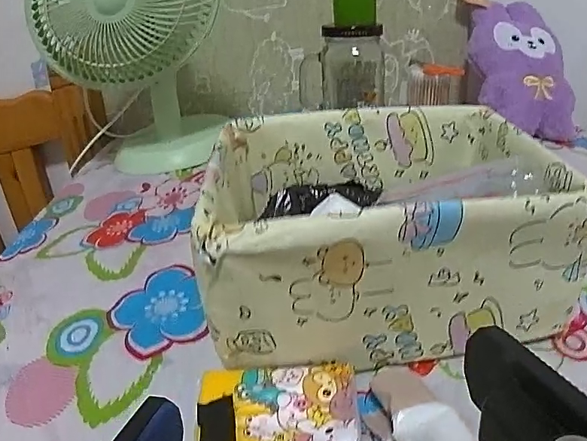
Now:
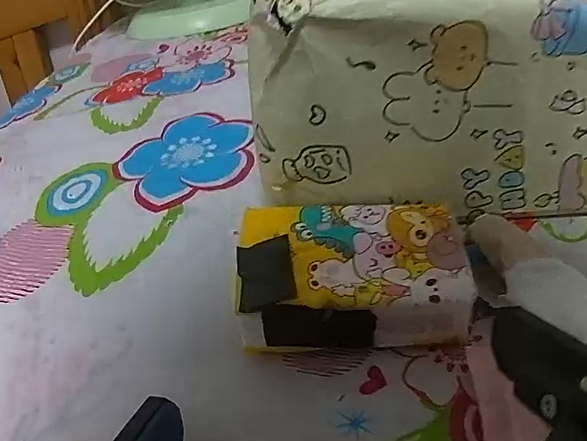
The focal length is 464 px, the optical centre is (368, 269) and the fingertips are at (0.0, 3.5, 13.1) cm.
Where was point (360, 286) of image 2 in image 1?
[279, 434]
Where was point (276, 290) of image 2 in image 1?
[222, 437]
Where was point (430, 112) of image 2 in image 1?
[328, 302]
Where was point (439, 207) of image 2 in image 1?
[346, 367]
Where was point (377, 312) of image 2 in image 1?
out of view
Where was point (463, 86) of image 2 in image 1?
[351, 282]
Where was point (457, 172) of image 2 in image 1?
[359, 339]
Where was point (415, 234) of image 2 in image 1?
[323, 393]
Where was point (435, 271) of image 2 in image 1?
[333, 421]
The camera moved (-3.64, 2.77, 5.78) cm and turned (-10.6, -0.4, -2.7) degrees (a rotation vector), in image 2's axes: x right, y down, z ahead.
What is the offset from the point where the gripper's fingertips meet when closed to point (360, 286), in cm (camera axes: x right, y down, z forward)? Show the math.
Match in image 1: (279, 434)
Lens distortion: too large to triangulate
Depth by eye ≈ 13.7 cm
Right of the camera = (x - centre x) × depth / focal length = (360 - 368) × 13.7 / 464 = -0.2 cm
Down from the camera = (y - centre y) × depth / focal length = (286 - 269) × 13.7 / 464 = 0.5 cm
Offset = (right, down, depth) - fingertips = (-0.2, 0.5, 13.7) - (0.0, 3.5, 13.1) = (-0.2, -3.0, 0.6) cm
Between the fingers? no
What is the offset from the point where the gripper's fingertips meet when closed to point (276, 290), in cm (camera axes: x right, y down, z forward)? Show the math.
Match in image 1: (222, 437)
Lens distortion: too large to triangulate
Depth by eye ≈ 13.4 cm
Right of the camera = (x - centre x) × depth / focal length = (276 - 368) × 13.4 / 464 = -2.7 cm
Down from the camera = (y - centre y) × depth / focal length = (290 - 269) × 13.4 / 464 = 0.6 cm
Offset = (right, down, depth) - fingertips = (-2.7, 0.6, 13.4) - (0.0, 3.5, 13.1) = (-2.7, -2.9, 0.3) cm
Between the fingers? no
